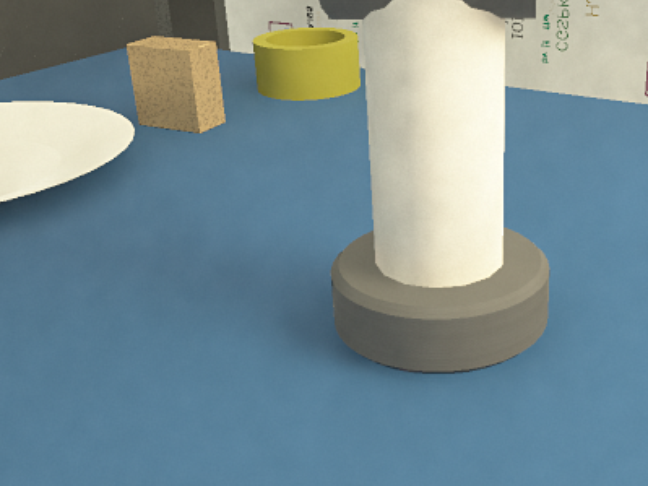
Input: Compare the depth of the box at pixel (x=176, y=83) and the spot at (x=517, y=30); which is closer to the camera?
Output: The box at pixel (x=176, y=83) is closer.
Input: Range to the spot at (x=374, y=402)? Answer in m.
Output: Roughly 0.394 m from the viewpoint.
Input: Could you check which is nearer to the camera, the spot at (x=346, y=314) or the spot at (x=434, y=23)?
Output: The spot at (x=434, y=23) sits closer.
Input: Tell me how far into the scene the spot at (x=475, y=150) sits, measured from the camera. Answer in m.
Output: Roughly 0.387 m from the viewpoint.
